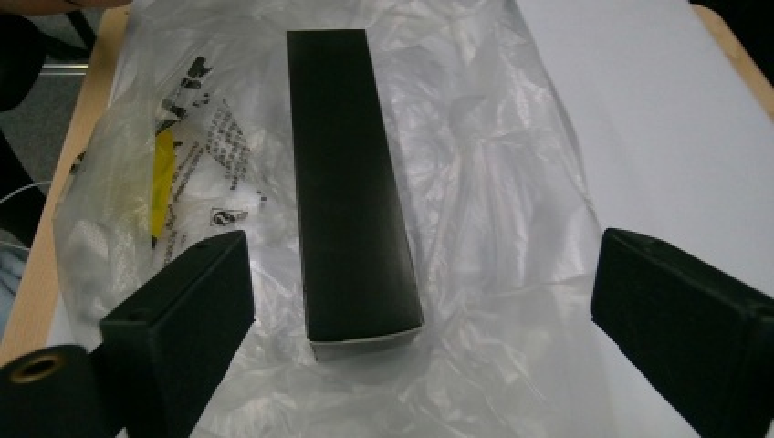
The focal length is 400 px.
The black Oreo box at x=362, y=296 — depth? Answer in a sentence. Relative to the camera, the black Oreo box at x=362, y=296 sits at a depth of 16.5 cm.
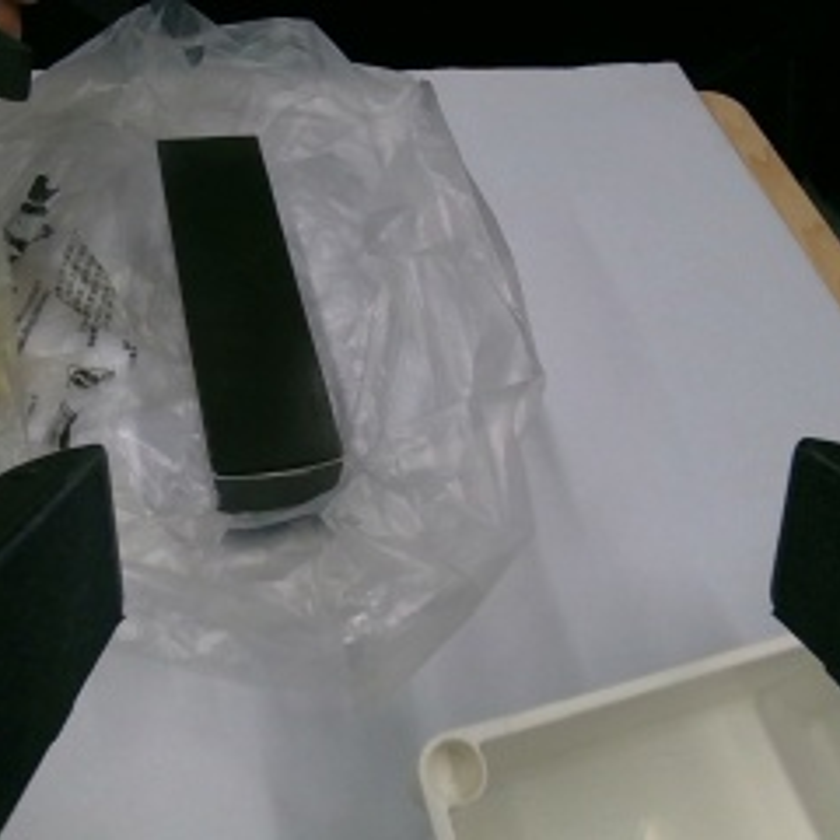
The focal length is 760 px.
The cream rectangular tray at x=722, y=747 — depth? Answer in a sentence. Relative to the camera, the cream rectangular tray at x=722, y=747 sits at a depth of 29.8 cm.
